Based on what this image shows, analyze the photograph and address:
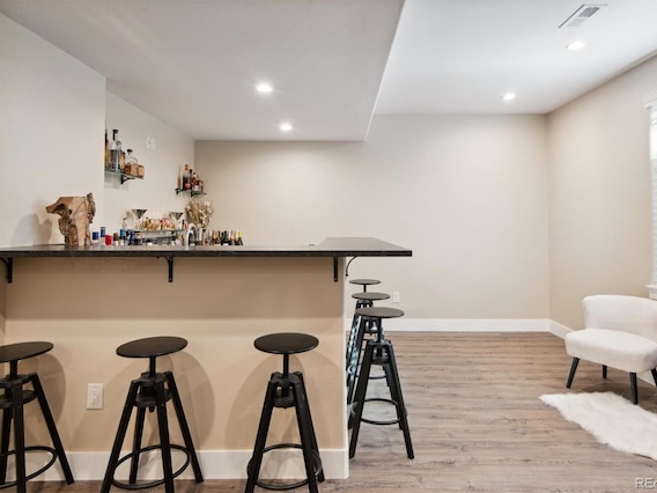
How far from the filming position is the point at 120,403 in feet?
6.27

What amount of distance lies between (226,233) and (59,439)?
298cm

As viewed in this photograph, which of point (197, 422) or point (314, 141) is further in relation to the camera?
point (314, 141)

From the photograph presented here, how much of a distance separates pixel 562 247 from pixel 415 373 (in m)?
2.43

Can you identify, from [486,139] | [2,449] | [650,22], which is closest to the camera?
[2,449]

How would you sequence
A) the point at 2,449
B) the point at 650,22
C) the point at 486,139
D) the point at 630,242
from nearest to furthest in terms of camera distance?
1. the point at 2,449
2. the point at 650,22
3. the point at 630,242
4. the point at 486,139

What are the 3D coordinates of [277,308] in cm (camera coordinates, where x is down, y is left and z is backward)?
(32, 27, -192)

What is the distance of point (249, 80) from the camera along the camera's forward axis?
8.92 ft

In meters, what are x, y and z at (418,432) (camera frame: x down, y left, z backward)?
(1.15, -0.56, -2.26)

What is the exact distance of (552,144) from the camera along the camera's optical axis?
4302 millimetres

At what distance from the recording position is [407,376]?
122 inches

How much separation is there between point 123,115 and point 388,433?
3.19 metres

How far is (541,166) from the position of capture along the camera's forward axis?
4421 mm

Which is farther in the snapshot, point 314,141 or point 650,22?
point 314,141

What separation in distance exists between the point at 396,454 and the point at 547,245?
3.52 metres

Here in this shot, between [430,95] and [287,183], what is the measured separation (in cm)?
197

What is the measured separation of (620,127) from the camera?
325 centimetres

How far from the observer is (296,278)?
6.30 feet

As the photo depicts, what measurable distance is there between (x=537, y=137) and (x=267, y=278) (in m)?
4.08

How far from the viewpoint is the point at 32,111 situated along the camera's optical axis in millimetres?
2047

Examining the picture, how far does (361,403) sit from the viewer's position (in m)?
2.00

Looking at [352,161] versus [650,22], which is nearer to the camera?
[650,22]

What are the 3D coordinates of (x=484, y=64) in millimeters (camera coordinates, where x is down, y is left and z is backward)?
(-1541, -1318, -3058)
